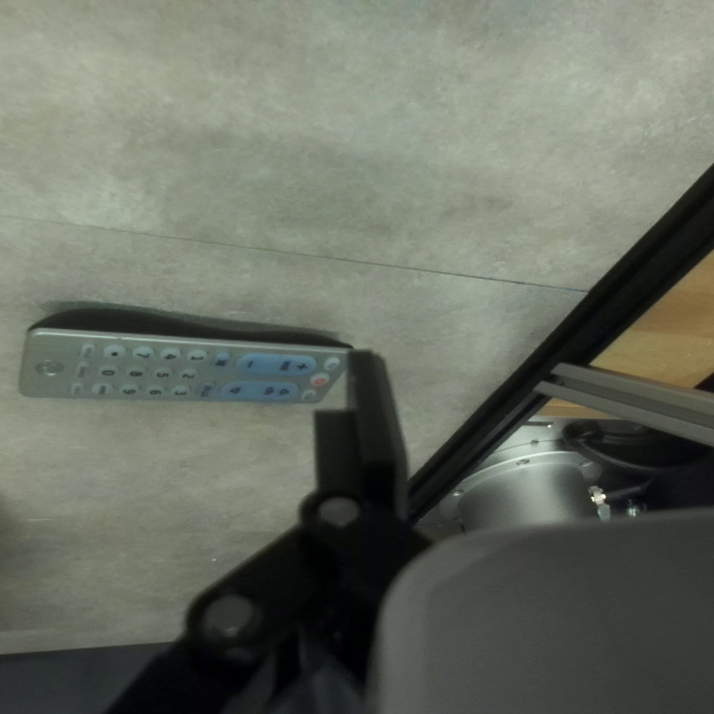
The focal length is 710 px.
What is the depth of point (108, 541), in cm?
53.6
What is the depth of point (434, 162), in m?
0.28
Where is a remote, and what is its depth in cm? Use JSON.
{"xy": [104, 353], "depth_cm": 30.3}
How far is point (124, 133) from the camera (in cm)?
24.7
